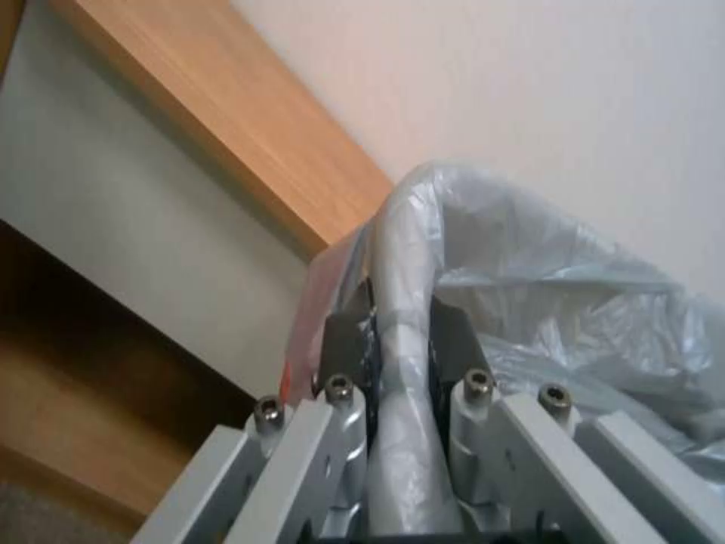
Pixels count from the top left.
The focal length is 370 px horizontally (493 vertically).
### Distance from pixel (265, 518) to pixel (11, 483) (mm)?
536 millimetres

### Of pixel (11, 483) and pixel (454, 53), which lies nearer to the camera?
pixel (11, 483)

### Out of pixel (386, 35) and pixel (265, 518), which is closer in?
pixel (265, 518)

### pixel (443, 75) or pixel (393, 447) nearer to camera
pixel (393, 447)

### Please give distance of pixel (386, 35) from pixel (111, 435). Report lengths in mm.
570 millimetres

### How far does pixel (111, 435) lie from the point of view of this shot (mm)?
471 millimetres

